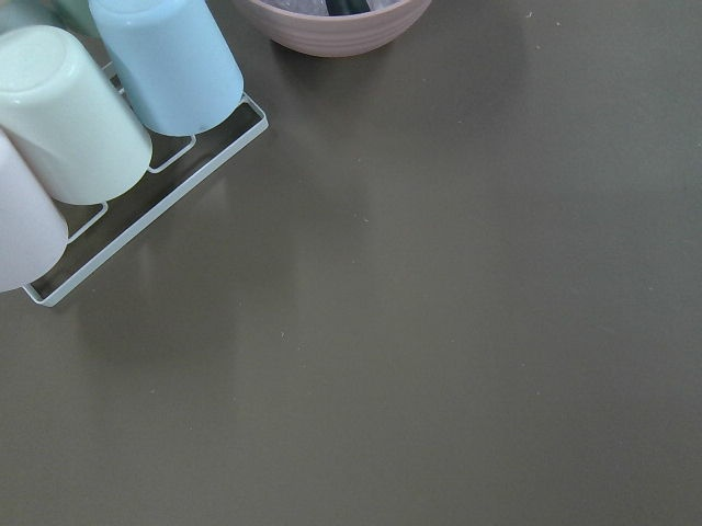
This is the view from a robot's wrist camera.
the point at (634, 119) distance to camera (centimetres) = 43
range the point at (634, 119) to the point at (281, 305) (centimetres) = 34
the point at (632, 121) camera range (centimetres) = 43
